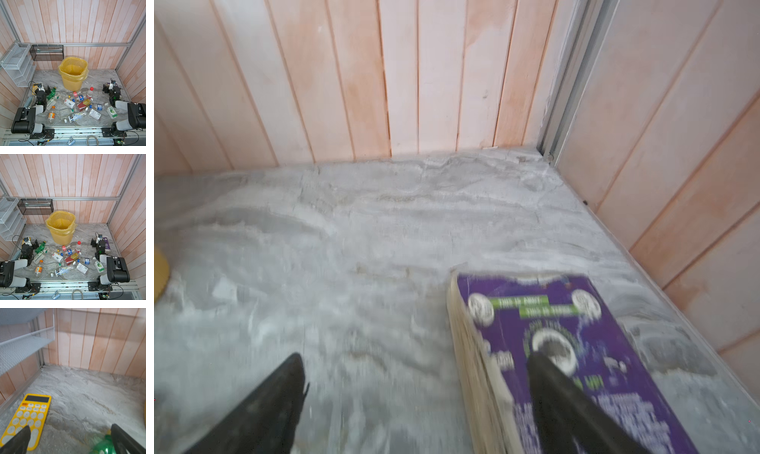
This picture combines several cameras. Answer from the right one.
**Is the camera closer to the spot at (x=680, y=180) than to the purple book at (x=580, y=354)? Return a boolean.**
false

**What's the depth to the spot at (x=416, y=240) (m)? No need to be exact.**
0.28 m

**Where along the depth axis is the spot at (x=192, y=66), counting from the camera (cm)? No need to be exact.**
29 cm

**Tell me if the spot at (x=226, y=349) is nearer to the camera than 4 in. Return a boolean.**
false

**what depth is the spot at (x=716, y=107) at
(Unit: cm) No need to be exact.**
28 cm

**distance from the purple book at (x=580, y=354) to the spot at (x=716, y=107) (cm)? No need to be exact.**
25 cm

